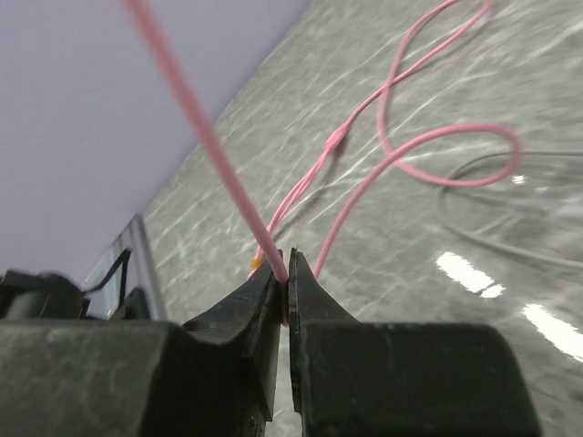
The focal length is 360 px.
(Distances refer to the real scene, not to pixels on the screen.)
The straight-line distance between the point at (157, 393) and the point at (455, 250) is 0.217 m.
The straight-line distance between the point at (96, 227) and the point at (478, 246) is 0.598 m.
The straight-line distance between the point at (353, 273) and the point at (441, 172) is 0.097 m.
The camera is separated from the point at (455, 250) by 0.223 m.
